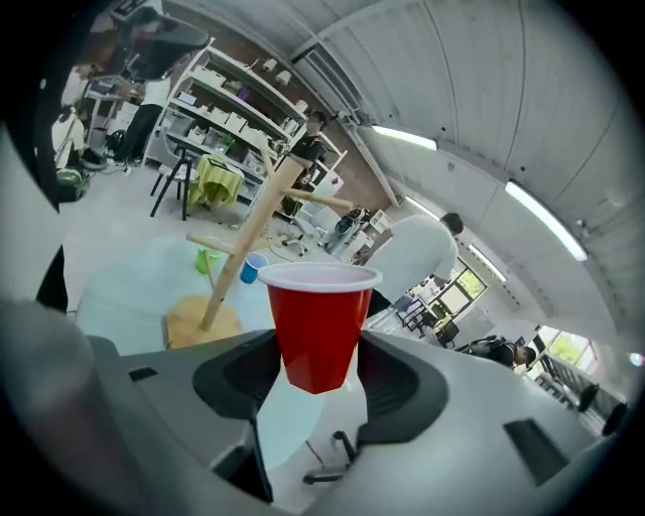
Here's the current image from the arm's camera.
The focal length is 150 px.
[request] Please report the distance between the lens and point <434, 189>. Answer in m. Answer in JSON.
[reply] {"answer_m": 3.103}
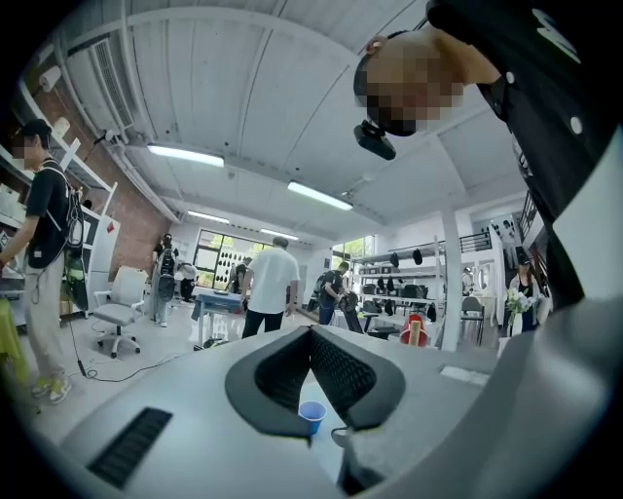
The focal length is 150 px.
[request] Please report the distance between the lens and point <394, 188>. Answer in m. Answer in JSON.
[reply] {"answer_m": 2.408}
